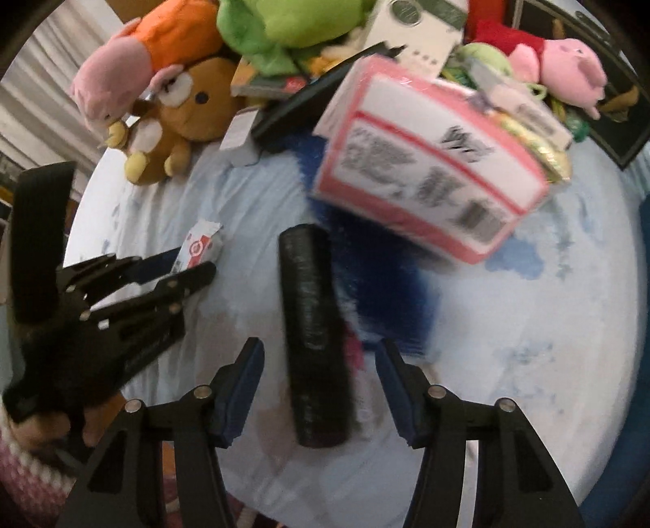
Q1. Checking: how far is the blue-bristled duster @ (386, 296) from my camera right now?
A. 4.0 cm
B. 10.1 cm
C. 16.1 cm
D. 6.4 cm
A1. C. 16.1 cm

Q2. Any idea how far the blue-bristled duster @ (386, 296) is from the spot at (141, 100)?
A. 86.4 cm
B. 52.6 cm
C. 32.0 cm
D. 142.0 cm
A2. C. 32.0 cm

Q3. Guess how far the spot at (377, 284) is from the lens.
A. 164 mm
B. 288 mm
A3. A. 164 mm

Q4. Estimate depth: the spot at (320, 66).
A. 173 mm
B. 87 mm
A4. A. 173 mm

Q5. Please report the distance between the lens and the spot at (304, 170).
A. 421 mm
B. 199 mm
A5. B. 199 mm

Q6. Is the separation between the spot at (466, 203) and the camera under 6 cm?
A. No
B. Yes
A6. A. No

